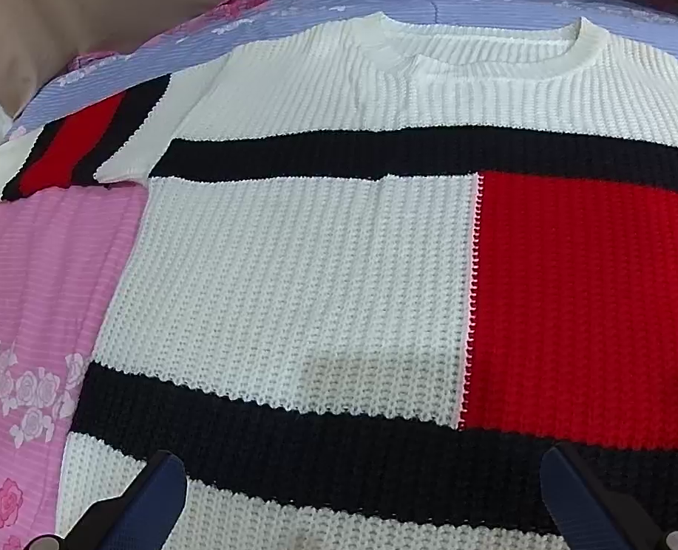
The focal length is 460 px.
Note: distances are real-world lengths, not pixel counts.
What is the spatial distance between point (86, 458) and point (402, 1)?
1.606 feet

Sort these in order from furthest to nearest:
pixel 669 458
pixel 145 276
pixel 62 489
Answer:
pixel 145 276 → pixel 62 489 → pixel 669 458

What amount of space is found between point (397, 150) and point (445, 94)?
0.069m

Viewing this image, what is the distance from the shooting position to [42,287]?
30.5 centimetres

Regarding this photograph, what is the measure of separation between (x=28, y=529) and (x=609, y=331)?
0.356m

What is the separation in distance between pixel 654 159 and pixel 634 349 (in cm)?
14.0

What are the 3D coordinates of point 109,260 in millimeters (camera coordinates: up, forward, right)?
(13, 293, -161)

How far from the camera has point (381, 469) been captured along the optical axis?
0.604 feet

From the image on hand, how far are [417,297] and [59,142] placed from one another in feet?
1.403

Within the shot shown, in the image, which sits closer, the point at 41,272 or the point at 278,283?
the point at 278,283

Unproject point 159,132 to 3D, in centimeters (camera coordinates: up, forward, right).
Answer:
(12.5, 35.9, -15.4)

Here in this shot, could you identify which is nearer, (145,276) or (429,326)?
(429,326)

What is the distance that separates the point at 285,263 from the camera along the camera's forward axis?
10.04 inches

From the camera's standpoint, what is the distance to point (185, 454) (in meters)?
0.205

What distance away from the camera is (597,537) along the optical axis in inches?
2.79

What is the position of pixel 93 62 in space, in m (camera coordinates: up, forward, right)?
(0.326, 0.557, -0.365)

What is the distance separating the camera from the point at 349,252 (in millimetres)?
250

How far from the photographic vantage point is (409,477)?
17.9 cm

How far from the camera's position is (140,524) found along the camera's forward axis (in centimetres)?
8.0

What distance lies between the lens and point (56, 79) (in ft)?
1.807

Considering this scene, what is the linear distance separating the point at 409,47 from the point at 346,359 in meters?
0.278

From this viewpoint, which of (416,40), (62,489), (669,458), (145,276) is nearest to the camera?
(669,458)
